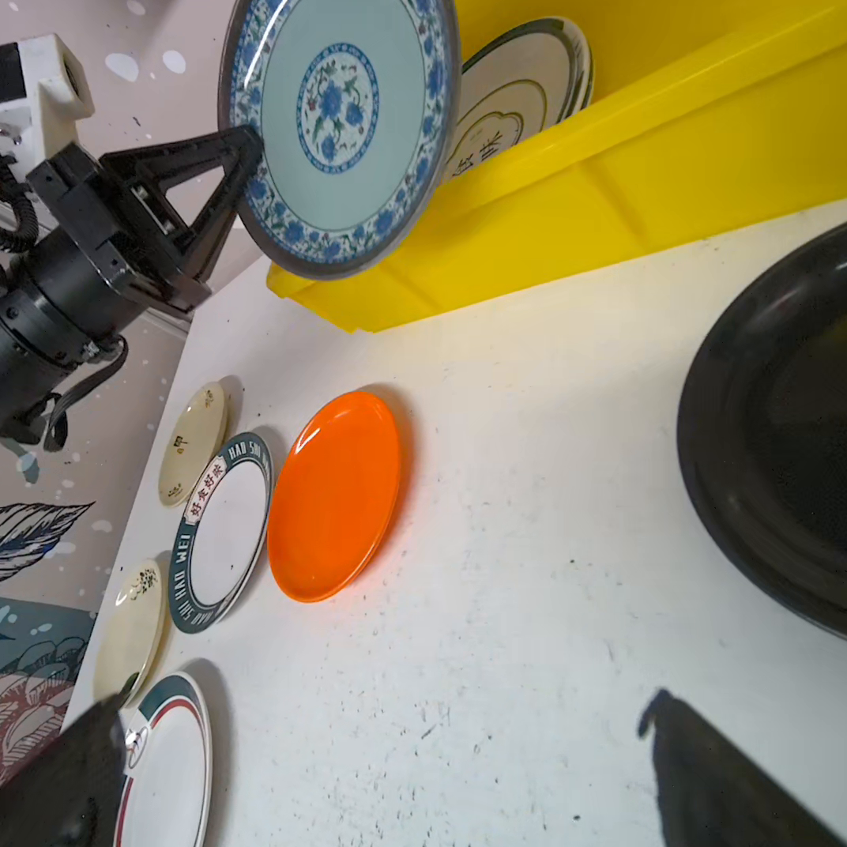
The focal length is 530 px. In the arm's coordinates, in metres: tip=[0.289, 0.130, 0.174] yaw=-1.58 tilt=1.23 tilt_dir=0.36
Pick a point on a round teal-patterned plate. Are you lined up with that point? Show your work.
Round teal-patterned plate: pixel (341, 56)
Spot straight below the gripper: (721, 779)
Offset right in the picture ≈ -0.030 m
Offset up in the picture ≈ 0.286 m
Picture right, in the arm's axes = (cos(yaw), sin(yaw)) = (cos(-1.58), sin(-1.58)) = (-0.009, -1.000)
Picture up, in the arm's axes = (-sin(yaw), cos(yaw)) = (1.000, -0.009)
Move = offset right × picture right + offset up × picture up = -0.030 × (-0.009, -1.000) + 0.286 × (1.000, -0.009) = (0.286, 0.027) m
Goal = tip + move = (0.289, 0.130) + (0.286, 0.027) = (0.575, 0.157) m
Distance to move = √(0.286² + 0.027²) = 0.287 m
Lined up (within 0.02 m)? 0.287 ≥ 0.02, so no
